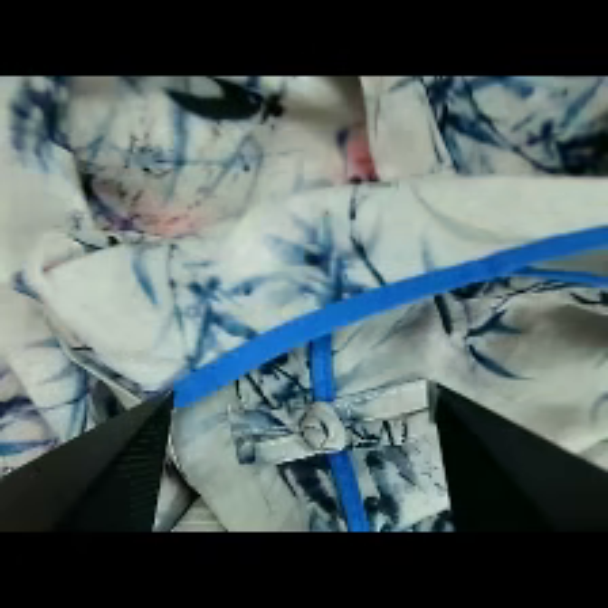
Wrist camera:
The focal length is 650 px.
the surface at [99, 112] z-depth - 24.2 centimeters
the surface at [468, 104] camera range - 28.3 centimeters
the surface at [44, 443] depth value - 26.2 centimeters
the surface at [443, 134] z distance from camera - 28.2 centimeters
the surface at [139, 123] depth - 24.5 centimeters
